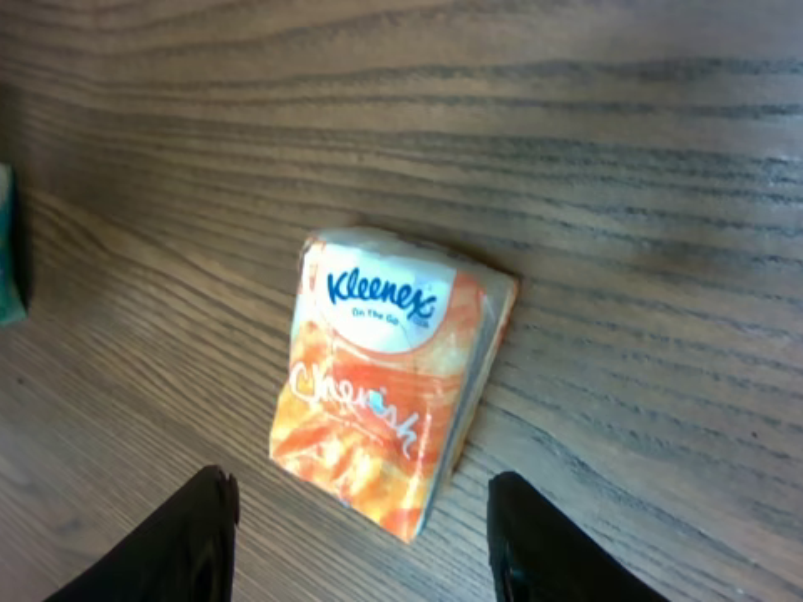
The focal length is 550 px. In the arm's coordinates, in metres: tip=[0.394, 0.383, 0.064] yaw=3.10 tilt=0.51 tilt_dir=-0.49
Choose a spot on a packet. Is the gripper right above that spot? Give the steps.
Packet: pixel (404, 306)
Where the gripper would land: (456, 407)
Error right in the image ≈ -0.013 m
Error up in the image ≈ 0.025 m
Image right, in the arm's axes = (cos(yaw), sin(yaw)) = (cos(3.10), sin(3.10)) = (-0.999, 0.042)
Image up, in the arm's axes = (-sin(yaw), cos(yaw)) = (-0.042, -0.999)
Move = error right * image right + error up * image up = -0.013 * (-0.999, 0.042) + 0.025 * (-0.042, -0.999) = (0.012, -0.026) m
Goal = tip + move = (0.394, 0.383) + (0.012, -0.026) = (0.406, 0.357) m
Distance to move = sqrt(0.012^2 + (-0.026)^2) = 0.029 m
Lined up (within 0.02 m)? 0.029 >= 0.02, so no
